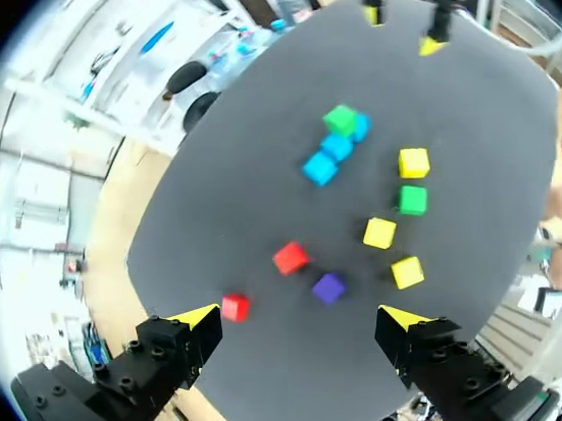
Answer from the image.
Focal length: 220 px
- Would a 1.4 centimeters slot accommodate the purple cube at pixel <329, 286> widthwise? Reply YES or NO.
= NO.
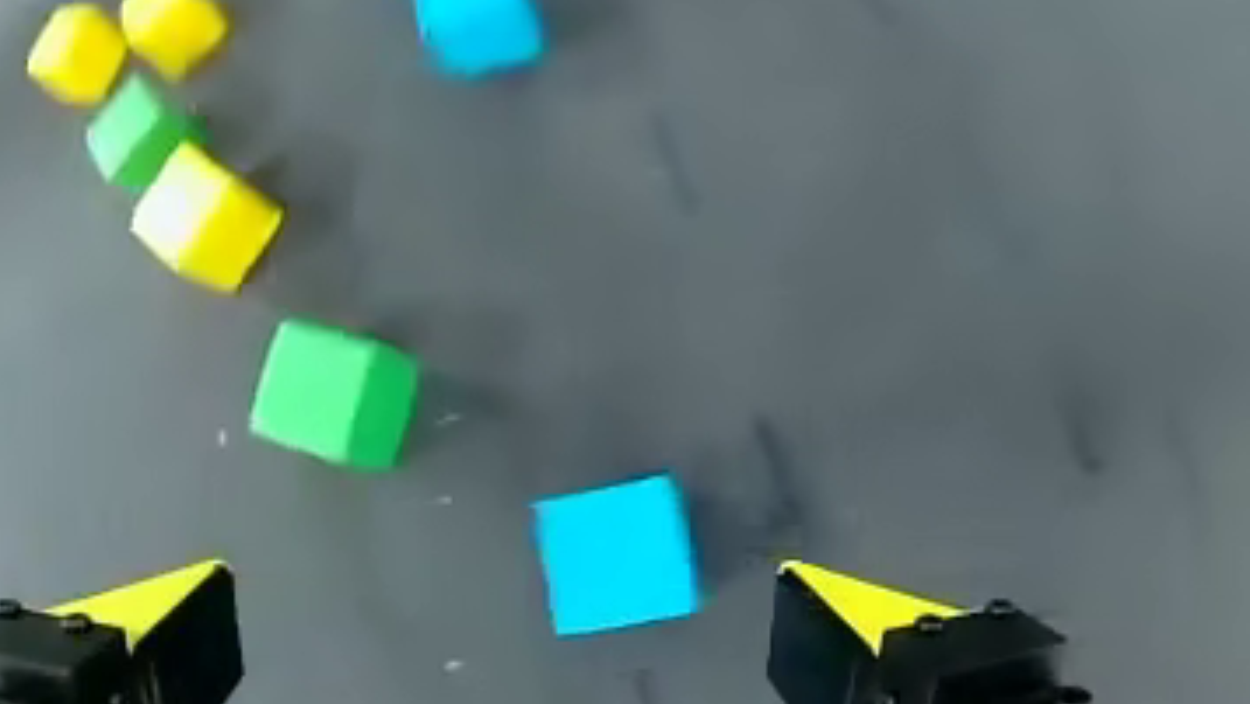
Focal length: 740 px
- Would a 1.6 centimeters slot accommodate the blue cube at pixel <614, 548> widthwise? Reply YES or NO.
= NO.
